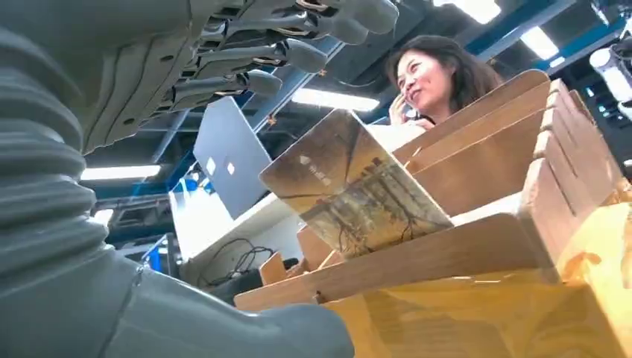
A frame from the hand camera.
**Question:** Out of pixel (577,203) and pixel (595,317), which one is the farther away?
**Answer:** pixel (577,203)

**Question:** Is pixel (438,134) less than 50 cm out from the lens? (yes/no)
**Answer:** yes

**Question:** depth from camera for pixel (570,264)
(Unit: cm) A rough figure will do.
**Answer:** 8 cm

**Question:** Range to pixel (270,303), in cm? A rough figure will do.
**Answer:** 17 cm

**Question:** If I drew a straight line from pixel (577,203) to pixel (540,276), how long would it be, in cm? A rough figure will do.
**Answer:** 4 cm

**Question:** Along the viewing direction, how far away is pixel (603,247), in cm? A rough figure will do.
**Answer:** 9 cm

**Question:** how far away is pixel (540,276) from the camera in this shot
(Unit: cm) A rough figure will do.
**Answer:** 8 cm

